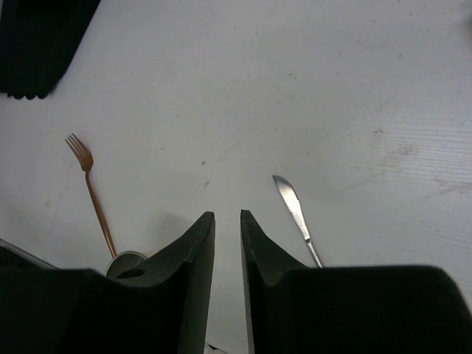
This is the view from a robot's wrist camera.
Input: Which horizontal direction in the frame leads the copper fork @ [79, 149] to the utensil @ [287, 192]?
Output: right
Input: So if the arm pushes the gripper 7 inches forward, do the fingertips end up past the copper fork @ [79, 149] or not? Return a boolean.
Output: false
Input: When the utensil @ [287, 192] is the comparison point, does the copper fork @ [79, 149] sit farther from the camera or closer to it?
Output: farther
